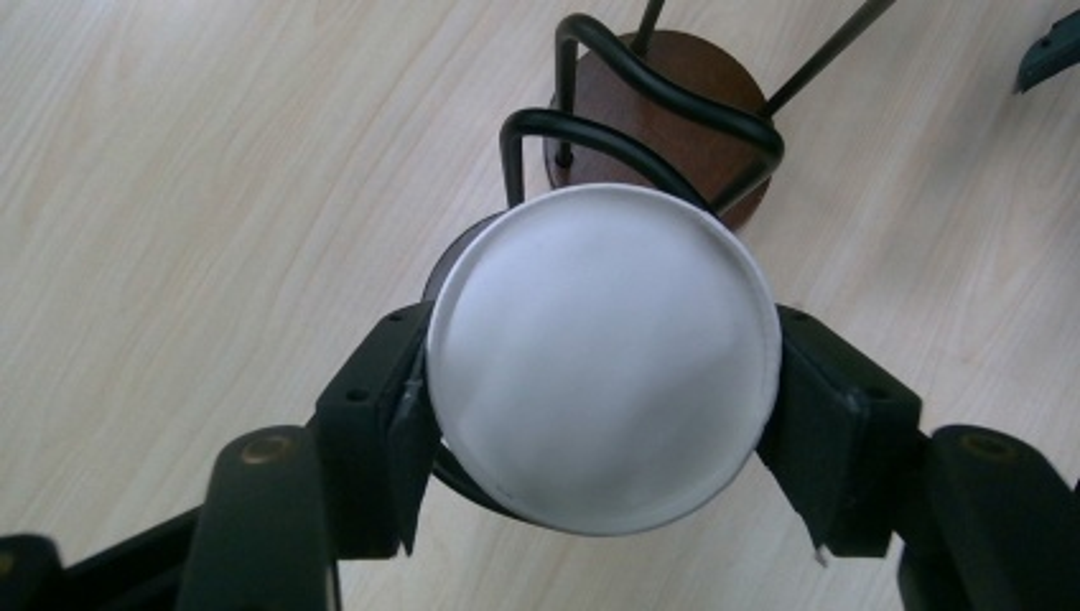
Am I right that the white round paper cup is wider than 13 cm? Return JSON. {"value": false}
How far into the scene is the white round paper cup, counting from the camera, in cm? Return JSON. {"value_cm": 8.6}
